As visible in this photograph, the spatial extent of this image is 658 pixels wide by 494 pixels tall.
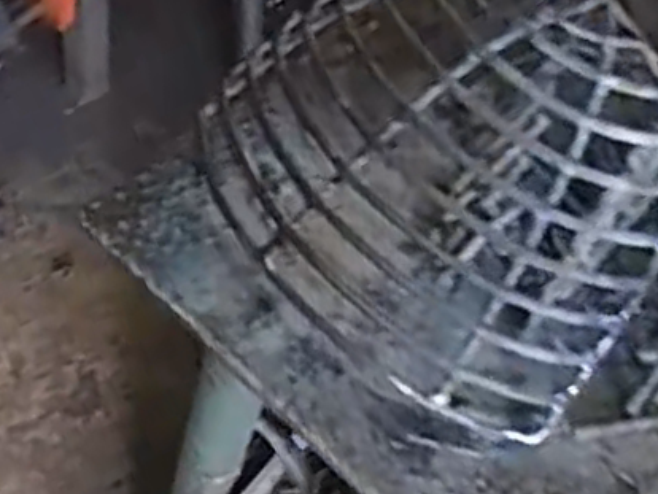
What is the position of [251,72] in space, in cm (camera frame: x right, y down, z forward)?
(-4.0, -9.1, 53.8)

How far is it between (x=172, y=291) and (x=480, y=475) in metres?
0.167

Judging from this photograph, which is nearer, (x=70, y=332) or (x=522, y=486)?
(x=522, y=486)

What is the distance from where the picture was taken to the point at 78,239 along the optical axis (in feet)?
5.026

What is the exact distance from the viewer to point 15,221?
1.528 m

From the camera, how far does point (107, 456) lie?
1431 millimetres

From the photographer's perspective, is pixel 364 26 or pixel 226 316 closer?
pixel 226 316

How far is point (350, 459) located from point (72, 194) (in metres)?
1.121

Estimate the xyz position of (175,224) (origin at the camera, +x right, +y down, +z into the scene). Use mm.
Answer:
(-78, -11, 528)

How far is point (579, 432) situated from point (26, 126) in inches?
54.41

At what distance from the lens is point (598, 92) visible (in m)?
0.468

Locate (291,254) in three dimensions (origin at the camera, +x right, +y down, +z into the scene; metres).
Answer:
(-0.019, 0.004, 0.529)

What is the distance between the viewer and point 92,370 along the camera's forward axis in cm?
145.3

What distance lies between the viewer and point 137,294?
1498 mm

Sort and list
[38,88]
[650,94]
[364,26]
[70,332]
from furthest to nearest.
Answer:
1. [38,88]
2. [70,332]
3. [364,26]
4. [650,94]

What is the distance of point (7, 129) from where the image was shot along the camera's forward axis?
1.708m

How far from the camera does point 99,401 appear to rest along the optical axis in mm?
1446

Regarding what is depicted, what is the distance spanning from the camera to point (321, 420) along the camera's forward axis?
496 mm

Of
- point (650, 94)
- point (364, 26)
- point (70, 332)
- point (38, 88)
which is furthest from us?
point (38, 88)

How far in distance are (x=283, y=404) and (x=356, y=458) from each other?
4.1 centimetres

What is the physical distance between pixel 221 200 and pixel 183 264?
0.045 meters

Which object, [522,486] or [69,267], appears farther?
[69,267]
